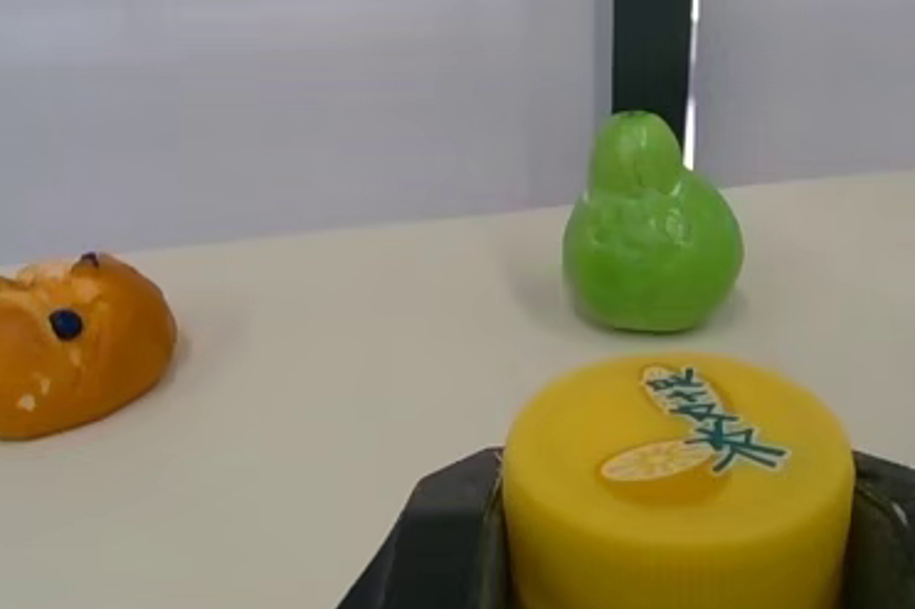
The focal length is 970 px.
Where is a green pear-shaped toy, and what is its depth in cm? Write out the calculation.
Location: (649, 228)
Edge pixels: (624, 331), (682, 161)
Size in the image = √((682 − 624)² + (331 − 161)²) = 180 px
Physical size ≈ 7.3 cm
Distance = focal length × physical size ÷ size in the image = 970 × 7.3 ÷ 180 = 39.3 cm
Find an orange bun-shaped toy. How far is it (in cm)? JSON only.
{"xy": [50, 341], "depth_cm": 33.2}
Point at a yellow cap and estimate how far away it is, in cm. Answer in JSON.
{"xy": [679, 511], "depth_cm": 7.7}
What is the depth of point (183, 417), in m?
0.353
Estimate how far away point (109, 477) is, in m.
0.323
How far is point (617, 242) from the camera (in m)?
0.386
